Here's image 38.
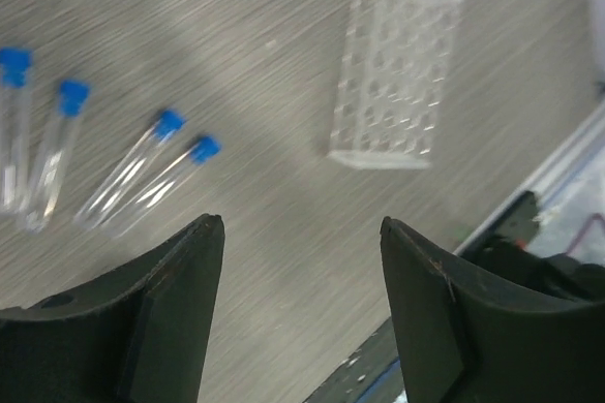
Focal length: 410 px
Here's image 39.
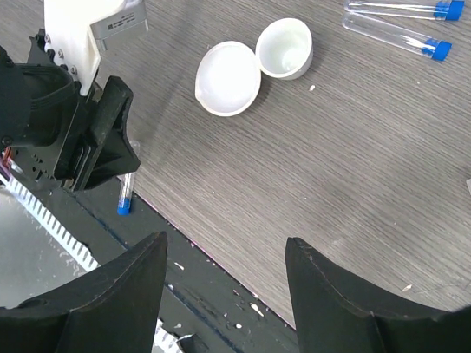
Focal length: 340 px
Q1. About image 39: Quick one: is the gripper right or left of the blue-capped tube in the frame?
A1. Left.

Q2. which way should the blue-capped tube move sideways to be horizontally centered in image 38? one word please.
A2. Right.

